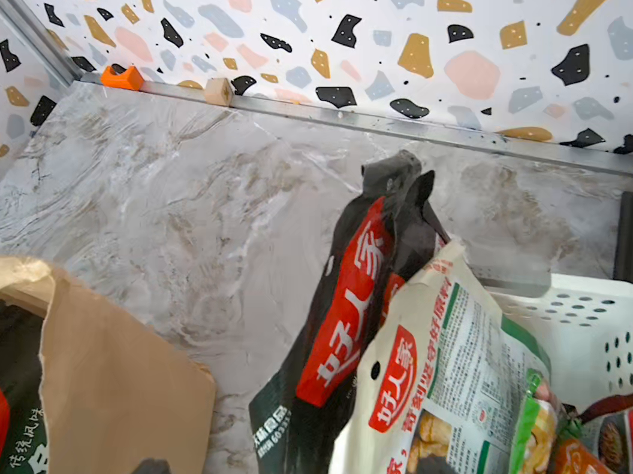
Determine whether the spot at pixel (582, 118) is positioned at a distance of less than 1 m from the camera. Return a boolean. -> True
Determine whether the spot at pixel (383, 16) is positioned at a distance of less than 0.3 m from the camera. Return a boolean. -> False
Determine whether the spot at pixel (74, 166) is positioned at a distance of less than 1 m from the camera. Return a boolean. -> True
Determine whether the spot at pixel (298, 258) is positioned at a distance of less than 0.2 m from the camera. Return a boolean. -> False
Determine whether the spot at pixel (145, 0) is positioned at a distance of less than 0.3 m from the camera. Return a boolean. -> False
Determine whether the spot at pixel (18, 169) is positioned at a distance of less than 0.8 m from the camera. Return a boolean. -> True
